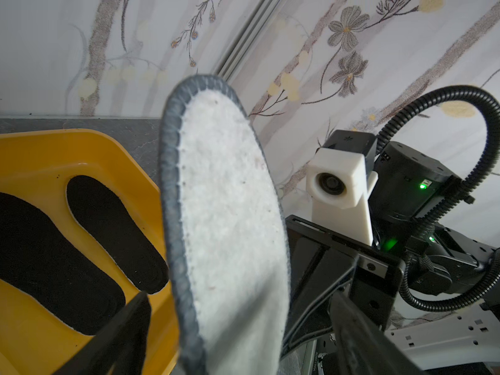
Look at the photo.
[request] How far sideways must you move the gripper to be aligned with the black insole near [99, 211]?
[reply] 9.5 in left
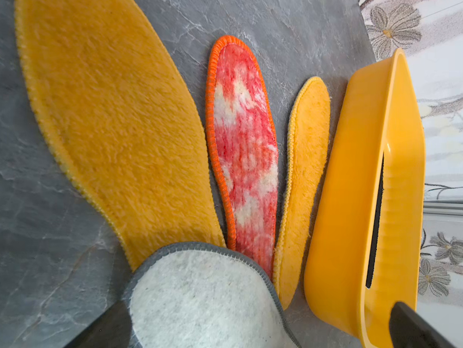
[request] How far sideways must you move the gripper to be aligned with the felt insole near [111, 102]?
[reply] 3.0 in left
